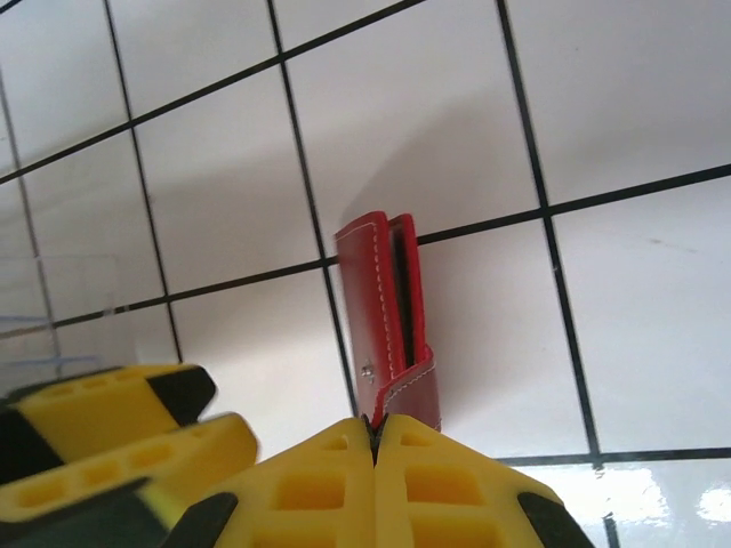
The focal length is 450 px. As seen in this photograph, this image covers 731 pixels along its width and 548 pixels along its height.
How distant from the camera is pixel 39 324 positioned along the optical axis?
0.951ft

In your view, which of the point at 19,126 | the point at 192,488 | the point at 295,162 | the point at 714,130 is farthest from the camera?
the point at 19,126

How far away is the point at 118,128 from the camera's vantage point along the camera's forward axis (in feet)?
0.83

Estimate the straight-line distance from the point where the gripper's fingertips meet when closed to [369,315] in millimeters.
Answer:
92

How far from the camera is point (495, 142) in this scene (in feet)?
0.60

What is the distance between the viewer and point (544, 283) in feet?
0.59

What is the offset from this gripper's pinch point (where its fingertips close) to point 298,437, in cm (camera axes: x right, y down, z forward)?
(-3.6, 4.6, 13.4)

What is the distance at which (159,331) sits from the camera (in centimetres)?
25.4

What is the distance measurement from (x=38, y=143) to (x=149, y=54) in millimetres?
101

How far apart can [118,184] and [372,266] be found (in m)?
0.17

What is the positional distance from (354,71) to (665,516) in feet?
0.73

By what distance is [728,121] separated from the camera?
155mm

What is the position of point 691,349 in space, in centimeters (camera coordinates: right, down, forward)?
(12.0, 2.6, 16.4)

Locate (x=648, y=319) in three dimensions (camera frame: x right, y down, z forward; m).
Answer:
(0.106, 0.015, 0.168)

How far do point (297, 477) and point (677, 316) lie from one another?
15.8 cm

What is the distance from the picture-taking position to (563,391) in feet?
0.59

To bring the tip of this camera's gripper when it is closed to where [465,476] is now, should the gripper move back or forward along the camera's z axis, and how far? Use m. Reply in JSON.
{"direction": "back", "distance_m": 0.024}

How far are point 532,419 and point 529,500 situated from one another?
13.7 centimetres

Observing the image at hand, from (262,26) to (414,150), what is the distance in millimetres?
99

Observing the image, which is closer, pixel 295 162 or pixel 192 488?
pixel 192 488

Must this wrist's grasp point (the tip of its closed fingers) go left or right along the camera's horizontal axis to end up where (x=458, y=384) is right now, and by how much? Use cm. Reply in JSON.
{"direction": "right", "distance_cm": 3.8}

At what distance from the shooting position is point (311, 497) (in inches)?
2.84

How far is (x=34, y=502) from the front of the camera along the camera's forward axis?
0.333ft

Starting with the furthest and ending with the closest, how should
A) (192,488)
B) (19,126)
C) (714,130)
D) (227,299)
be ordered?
(19,126) → (227,299) → (714,130) → (192,488)

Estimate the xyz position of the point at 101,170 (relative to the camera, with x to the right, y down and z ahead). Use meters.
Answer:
(-0.154, -0.063, 0.260)

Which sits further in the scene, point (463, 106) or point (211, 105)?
point (211, 105)

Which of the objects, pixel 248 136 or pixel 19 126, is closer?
pixel 248 136
